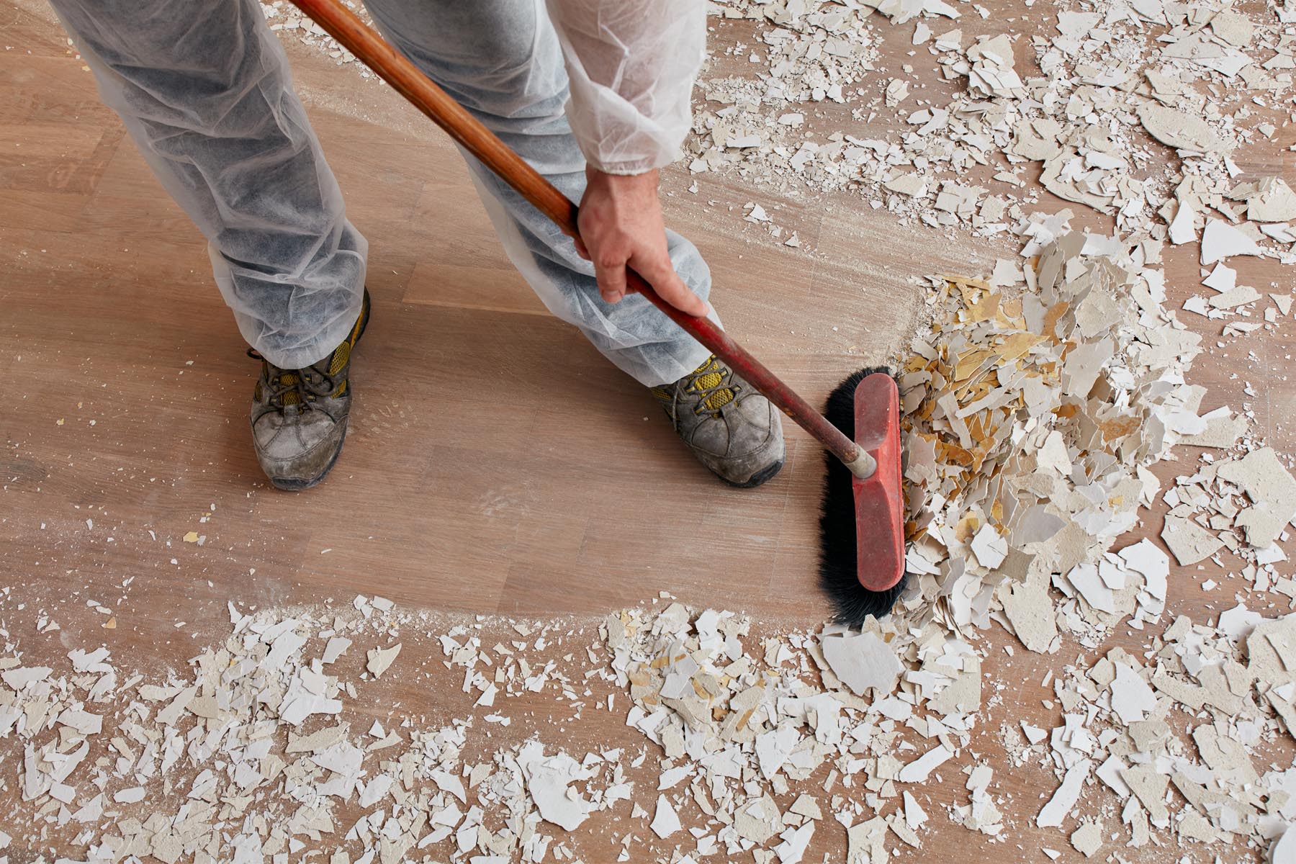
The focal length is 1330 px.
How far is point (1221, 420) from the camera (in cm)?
153.4
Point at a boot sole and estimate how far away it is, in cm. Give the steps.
Location: (317, 479)
Edge pixels: (298, 489), (369, 290)
Size in the image = √((369 − 298)² + (489 − 290)²) = 211 px
True size ≈ 24.8 cm
Distance = focal length × true size / size in the image = 1330 × 24.8 / 211 = 156.3 cm
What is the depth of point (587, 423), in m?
1.608
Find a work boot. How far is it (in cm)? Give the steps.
Location: (304, 412)
Edge pixels: (273, 482), (367, 290)
Size in the image = √((367 − 273)² + (482 − 290)²) = 214 px
True size ≈ 25.2 cm
Distance = focal length × true size / size in the image = 1330 × 25.2 / 214 = 156.6 cm
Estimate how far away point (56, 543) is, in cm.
156.6
